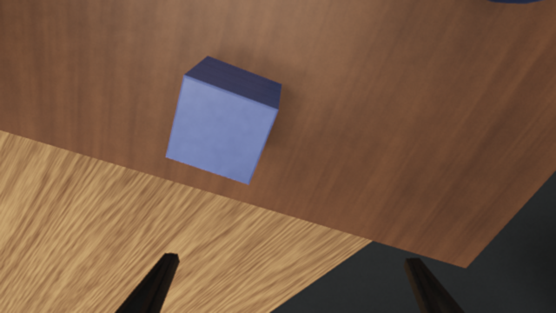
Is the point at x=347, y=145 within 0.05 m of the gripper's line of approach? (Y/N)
Y
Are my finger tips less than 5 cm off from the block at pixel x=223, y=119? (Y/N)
N
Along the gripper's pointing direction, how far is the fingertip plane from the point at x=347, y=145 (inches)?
3.0 in
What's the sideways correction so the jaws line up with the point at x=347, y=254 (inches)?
Right: 1.6 in
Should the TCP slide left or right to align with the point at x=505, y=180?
Right
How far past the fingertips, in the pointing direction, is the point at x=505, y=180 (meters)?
0.074 m
